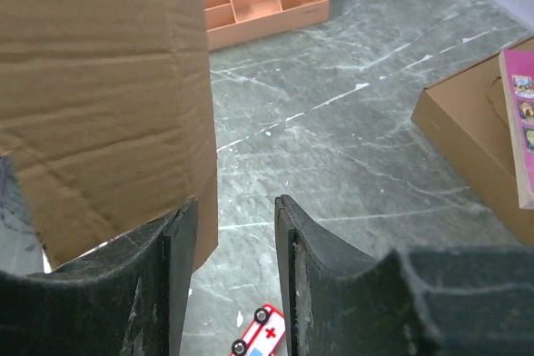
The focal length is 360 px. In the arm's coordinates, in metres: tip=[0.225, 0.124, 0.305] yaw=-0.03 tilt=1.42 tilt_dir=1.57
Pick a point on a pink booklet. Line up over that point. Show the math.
Pink booklet: at (517, 64)
Spot straight below the gripper: (287, 306)
Error right in the image ≈ 0.281 m
Error up in the image ≈ 0.241 m
Image right, in the arm's axes = (cos(yaw), sin(yaw)) = (cos(-0.03), sin(-0.03)) = (1.000, -0.030)
Image up, in the arm's axes = (-sin(yaw), cos(yaw)) = (0.030, 1.000)
Move = error right * image right + error up * image up = 0.281 * (1.000, -0.030) + 0.241 * (0.030, 1.000) = (0.288, 0.233) m
Goal = tip + move = (0.225, 0.124) + (0.288, 0.233) = (0.513, 0.357) m
Length of the move = sqrt(0.288^2 + 0.233^2) = 0.370 m
Lined up to begin with (within 0.02 m)? 0.370 >= 0.02, so no
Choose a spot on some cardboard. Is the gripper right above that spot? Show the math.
Cardboard: at (456, 114)
Spot straight below the gripper: (287, 306)
Error right in the image ≈ 0.217 m
Error up in the image ≈ 0.205 m
Image right, in the arm's axes = (cos(yaw), sin(yaw)) = (cos(-0.03), sin(-0.03)) = (1.000, -0.030)
Image up, in the arm's axes = (-sin(yaw), cos(yaw)) = (0.030, 1.000)
Move = error right * image right + error up * image up = 0.217 * (1.000, -0.030) + 0.205 * (0.030, 1.000) = (0.223, 0.198) m
Goal = tip + move = (0.225, 0.124) + (0.223, 0.198) = (0.448, 0.322) m
Length of the move = sqrt(0.223^2 + 0.198^2) = 0.298 m
Lined up (within 0.02 m)? 0.298 >= 0.02, so no
